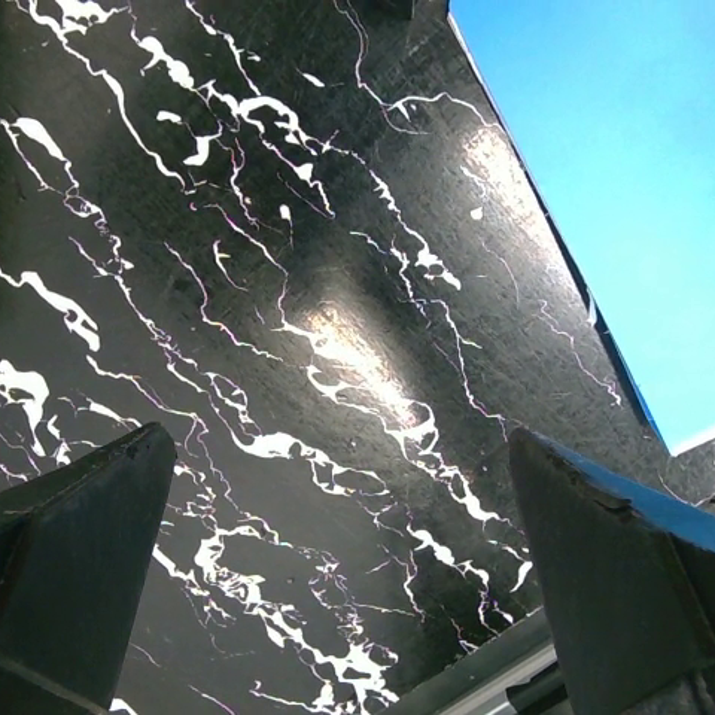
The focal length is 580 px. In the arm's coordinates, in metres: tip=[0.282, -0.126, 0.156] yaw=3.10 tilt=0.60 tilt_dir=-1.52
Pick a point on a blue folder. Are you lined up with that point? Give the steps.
Blue folder: pixel (663, 119)
Going straight down, the gripper lands at: (362, 324)
Error right in the picture ≈ 0.129 m
Error up in the picture ≈ 0.096 m
Picture right, in the arm's axes = (cos(yaw), sin(yaw)) = (cos(3.10), sin(3.10)) = (-0.999, 0.042)
Picture up, in the arm's axes = (-sin(yaw), cos(yaw)) = (-0.042, -0.999)
Move = error right · picture right + error up · picture up = 0.129 · (-0.999, 0.042) + 0.096 · (-0.042, -0.999) = (-0.133, -0.090) m
New position = tip + move = (0.282, -0.126) + (-0.133, -0.090) = (0.149, -0.216) m
Distance to move = √((-0.133)² + (-0.090)²) = 0.161 m
Lined up (within 0.02 m)? 0.161 ≥ 0.02, so no
